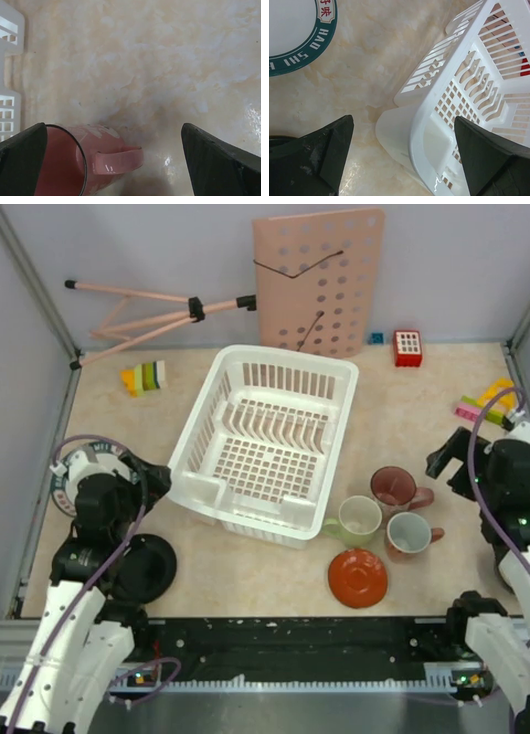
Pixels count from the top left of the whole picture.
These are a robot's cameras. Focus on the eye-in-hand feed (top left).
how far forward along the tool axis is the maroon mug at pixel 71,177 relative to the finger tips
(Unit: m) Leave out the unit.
0.025
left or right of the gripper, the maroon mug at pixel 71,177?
left
